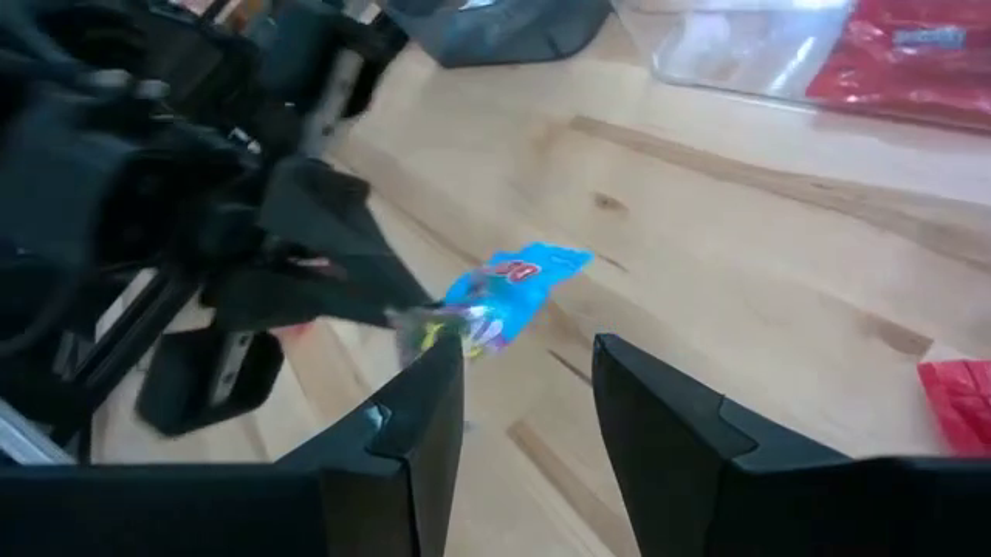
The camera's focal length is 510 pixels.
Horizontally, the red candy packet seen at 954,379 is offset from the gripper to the right.
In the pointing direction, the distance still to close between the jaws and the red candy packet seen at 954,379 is 1.7 inches.
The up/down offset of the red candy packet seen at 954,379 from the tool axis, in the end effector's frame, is 1.3 inches down.
